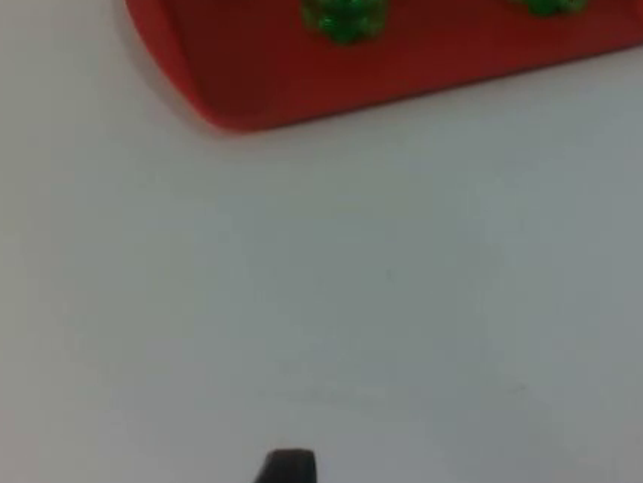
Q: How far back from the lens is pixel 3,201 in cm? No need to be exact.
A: Around 55 cm.
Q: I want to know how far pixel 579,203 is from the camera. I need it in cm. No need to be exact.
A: Around 54 cm.
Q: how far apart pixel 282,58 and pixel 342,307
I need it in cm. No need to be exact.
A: Around 21 cm.
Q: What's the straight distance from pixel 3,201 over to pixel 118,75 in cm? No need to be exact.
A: Around 13 cm.
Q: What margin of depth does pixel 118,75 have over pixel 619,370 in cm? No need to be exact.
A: Around 16 cm.
